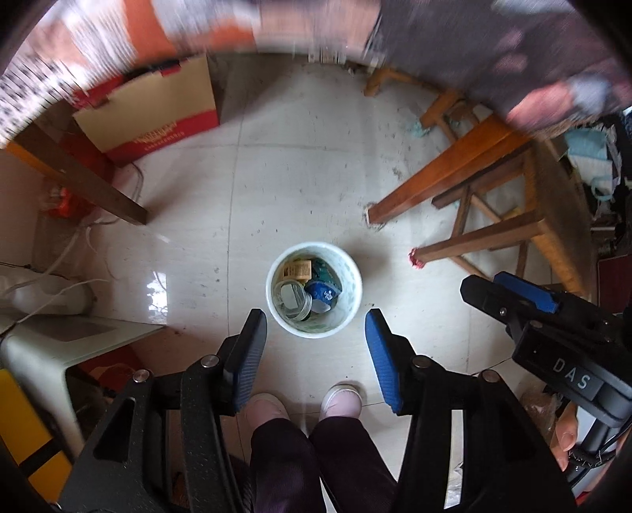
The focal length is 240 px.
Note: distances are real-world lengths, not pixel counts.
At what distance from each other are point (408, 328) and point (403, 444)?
443 mm

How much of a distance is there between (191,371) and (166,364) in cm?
63.6

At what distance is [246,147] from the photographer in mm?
645

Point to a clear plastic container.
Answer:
[292,301]

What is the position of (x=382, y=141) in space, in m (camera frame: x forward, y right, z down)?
(0.735, 0.226, -0.383)

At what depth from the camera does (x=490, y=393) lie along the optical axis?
53 mm

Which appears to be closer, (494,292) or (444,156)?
(494,292)

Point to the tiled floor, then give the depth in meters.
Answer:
(300, 166), 0.666 meters

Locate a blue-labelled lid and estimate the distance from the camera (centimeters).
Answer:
[325,294], 53.7 centimeters

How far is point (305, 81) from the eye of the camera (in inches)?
28.31

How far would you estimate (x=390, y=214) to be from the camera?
0.579 metres

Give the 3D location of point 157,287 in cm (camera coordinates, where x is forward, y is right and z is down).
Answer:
(54.5, -42.5, 8.9)

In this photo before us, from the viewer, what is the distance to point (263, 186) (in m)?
0.638

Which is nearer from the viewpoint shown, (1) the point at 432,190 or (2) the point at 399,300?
(1) the point at 432,190

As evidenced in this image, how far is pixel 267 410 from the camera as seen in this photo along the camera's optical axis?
51.4 cm

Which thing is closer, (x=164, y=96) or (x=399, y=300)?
(x=164, y=96)

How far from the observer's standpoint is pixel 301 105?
699 millimetres

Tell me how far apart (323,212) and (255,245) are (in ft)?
0.671

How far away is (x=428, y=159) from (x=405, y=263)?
40.4cm

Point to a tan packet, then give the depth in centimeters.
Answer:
(298, 270), 51.4 centimeters

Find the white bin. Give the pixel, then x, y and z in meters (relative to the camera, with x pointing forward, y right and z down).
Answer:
(352, 294), at (0.480, 0.074, 0.081)

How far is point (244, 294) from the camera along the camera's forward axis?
1.935 feet
